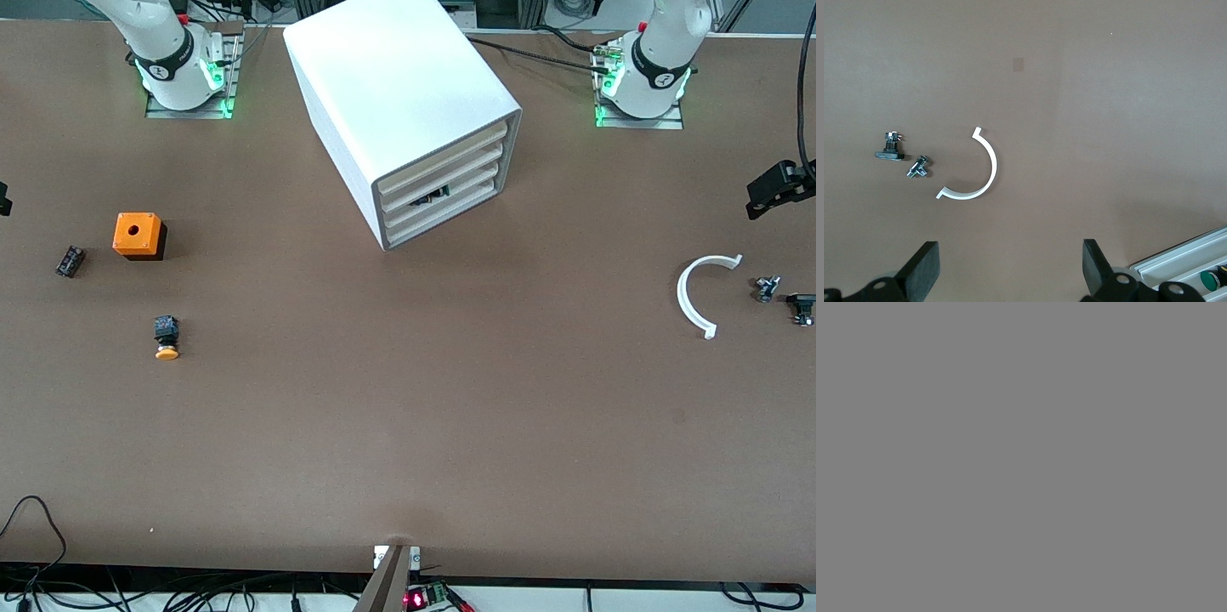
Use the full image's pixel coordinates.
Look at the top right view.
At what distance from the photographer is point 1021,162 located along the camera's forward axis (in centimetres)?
57.5

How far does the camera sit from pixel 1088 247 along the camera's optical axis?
13.8cm

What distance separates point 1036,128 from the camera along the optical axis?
22.15 inches

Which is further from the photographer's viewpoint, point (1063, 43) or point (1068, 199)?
point (1068, 199)

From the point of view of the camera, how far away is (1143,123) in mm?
559

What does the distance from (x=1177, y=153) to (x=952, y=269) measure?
621mm

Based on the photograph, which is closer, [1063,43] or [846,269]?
[1063,43]

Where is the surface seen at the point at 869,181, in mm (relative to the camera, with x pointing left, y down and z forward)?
(380, 69, 583)

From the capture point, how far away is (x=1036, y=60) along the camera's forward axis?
0.540m

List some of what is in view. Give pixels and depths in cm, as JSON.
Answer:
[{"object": "table", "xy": [1010, 264], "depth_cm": 61.4}]

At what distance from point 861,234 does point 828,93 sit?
34.5cm

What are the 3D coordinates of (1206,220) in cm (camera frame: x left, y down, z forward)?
(-43.8, 16.4, 59.4)

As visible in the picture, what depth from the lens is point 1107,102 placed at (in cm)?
55.3

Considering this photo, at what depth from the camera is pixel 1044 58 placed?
0.539 m

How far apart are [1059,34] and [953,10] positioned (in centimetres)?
23.5

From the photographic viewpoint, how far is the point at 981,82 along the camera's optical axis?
0.547 metres

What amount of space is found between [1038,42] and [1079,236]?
0.467 metres
